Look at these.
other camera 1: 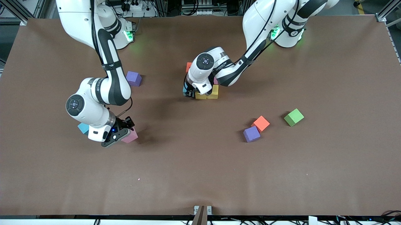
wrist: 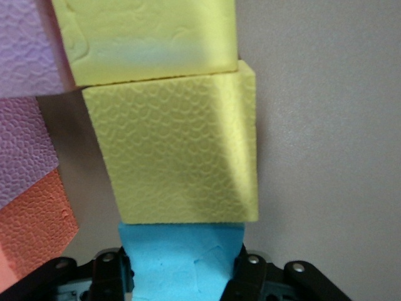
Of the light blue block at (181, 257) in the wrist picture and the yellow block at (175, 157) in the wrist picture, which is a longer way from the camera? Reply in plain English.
Seen from the camera, of the light blue block at (181, 257) in the wrist picture and the yellow block at (175, 157) in the wrist picture the further one is the light blue block.

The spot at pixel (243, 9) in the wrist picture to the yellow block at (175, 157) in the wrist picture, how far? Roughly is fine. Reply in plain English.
Between the spot at pixel (243, 9) in the wrist picture and the yellow block at (175, 157) in the wrist picture, the distance is 9 centimetres.

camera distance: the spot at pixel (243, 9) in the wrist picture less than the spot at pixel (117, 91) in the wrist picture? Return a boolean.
False

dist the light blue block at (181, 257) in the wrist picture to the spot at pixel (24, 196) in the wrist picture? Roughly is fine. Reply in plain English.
The straight-line distance between the light blue block at (181, 257) in the wrist picture and the spot at pixel (24, 196) in the wrist picture is 11 centimetres.

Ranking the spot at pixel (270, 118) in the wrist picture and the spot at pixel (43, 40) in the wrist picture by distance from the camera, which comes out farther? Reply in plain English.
Measured from the camera, the farther of the spot at pixel (270, 118) in the wrist picture and the spot at pixel (43, 40) in the wrist picture is the spot at pixel (270, 118) in the wrist picture.

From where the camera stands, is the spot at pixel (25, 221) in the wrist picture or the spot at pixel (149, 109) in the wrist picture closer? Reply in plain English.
Comparing how far the spot at pixel (25, 221) in the wrist picture and the spot at pixel (149, 109) in the wrist picture are from the camera, the nearer is the spot at pixel (149, 109) in the wrist picture.

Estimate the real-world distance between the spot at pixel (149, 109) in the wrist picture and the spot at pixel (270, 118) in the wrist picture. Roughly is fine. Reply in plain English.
Between the spot at pixel (149, 109) in the wrist picture and the spot at pixel (270, 118) in the wrist picture, the distance is 8 centimetres.

